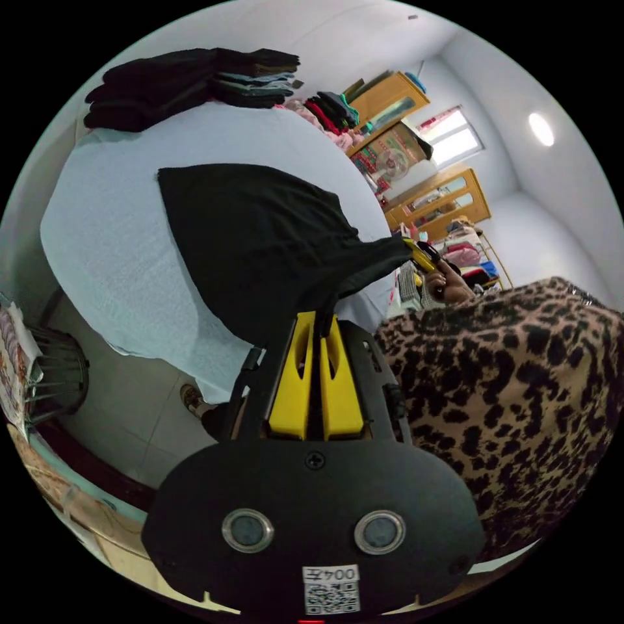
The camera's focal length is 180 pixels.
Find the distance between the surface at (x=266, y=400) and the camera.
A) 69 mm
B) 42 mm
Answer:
A)
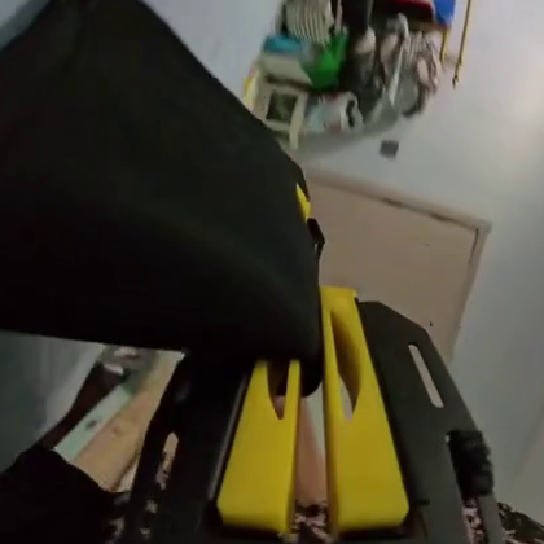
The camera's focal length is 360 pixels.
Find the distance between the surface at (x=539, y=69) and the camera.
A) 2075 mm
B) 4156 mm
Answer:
A)
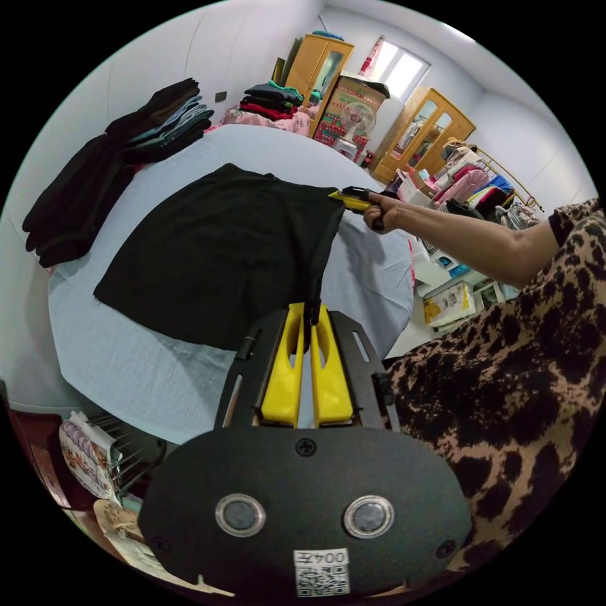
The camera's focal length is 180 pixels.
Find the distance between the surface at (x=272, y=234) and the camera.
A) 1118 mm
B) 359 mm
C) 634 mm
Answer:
B)
